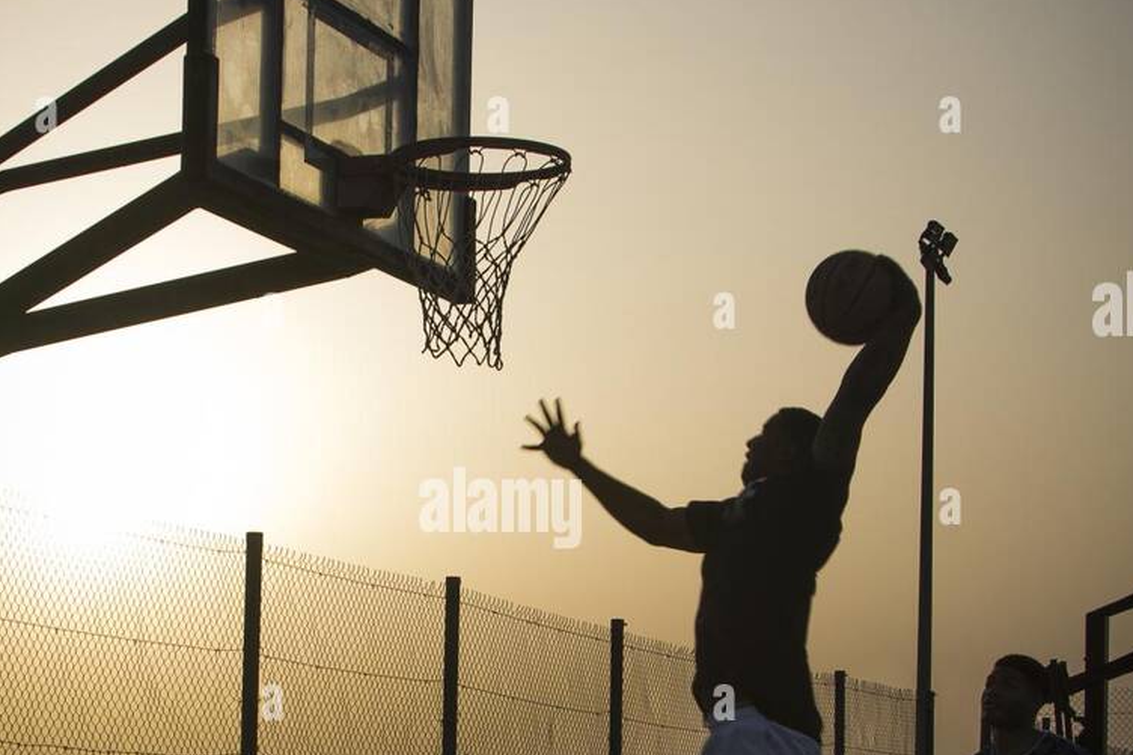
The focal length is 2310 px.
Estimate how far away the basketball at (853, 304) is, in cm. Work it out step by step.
Edges: (848, 249), (848, 347)
Real size: about 26.8 cm
Apparent size = 347 - 249 = 98 px
Distance = focal length * real size / apparent size = 2310 * 26.8 / 98 = 631.7 cm
